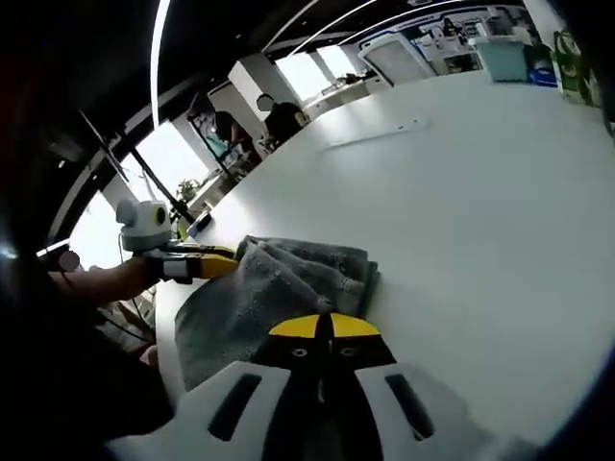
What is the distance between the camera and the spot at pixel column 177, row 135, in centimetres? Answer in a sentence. Along the camera's viewing axis, the spot at pixel column 177, row 135 is 330.3 centimetres out.
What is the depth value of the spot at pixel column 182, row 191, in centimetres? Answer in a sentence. The spot at pixel column 182, row 191 sits 256.6 centimetres from the camera.
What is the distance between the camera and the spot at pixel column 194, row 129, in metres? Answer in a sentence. From the viewpoint of this photo, the spot at pixel column 194, row 129 is 1.516 metres away.
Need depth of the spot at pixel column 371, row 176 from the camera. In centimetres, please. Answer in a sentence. The distance between the lens and the spot at pixel column 371, row 176 is 25.9 centimetres.
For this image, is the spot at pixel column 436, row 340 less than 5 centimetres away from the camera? No
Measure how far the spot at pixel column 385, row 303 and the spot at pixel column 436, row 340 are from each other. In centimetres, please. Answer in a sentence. distance from the spot at pixel column 385, row 303 to the spot at pixel column 436, row 340 is roughly 4.6 centimetres
